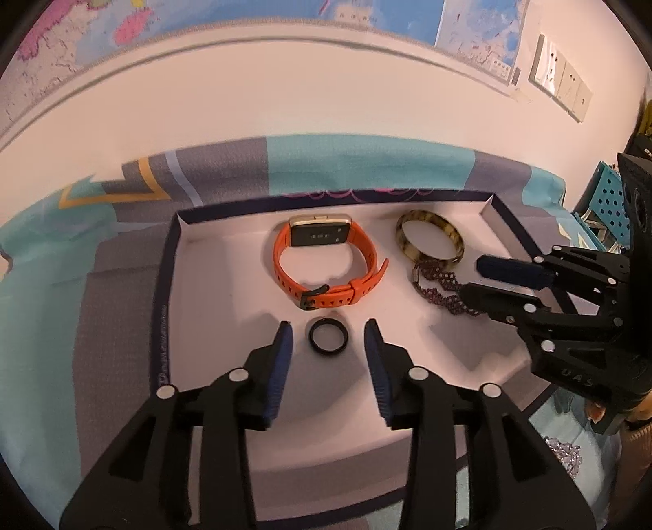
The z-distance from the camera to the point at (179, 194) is 20 cm.
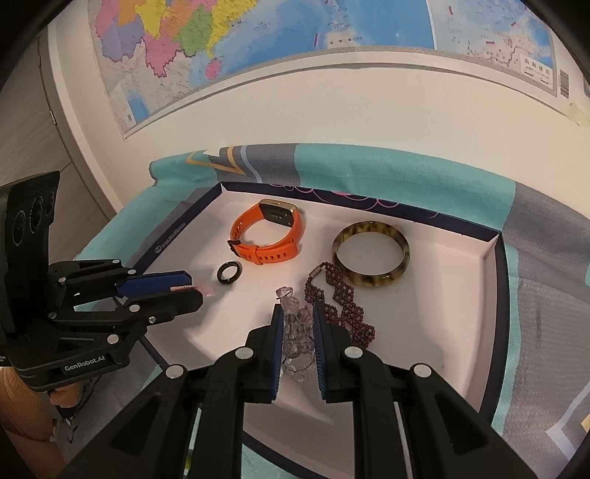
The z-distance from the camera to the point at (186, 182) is 39 cm.
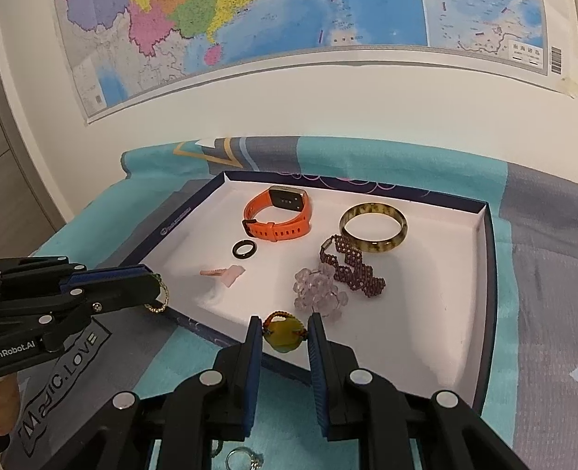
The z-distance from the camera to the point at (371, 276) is 21 cm.
